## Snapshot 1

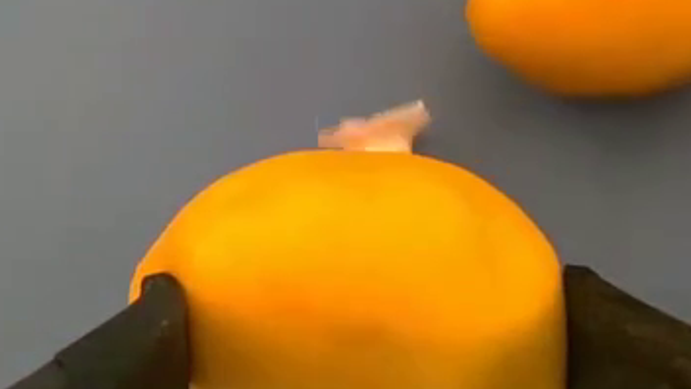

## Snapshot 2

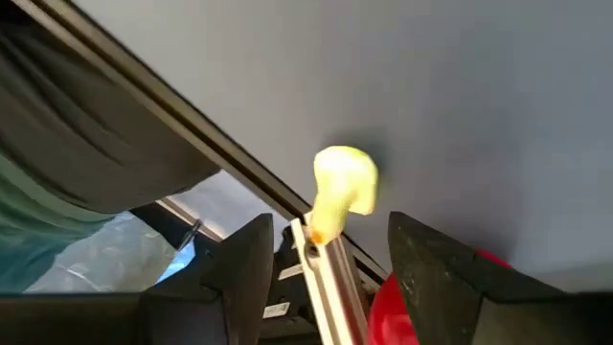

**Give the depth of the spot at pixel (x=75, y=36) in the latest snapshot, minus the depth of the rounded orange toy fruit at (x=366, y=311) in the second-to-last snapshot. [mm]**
27

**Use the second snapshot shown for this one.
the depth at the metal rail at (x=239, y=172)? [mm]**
146

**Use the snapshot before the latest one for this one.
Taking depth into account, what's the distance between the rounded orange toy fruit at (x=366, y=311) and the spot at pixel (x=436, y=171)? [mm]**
28

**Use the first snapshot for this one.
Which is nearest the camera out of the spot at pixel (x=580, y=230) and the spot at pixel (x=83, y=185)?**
spot at pixel (x=580, y=230)

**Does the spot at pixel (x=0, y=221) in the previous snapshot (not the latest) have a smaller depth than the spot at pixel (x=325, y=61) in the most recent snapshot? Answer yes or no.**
No

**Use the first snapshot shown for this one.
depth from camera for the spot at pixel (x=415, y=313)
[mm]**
93

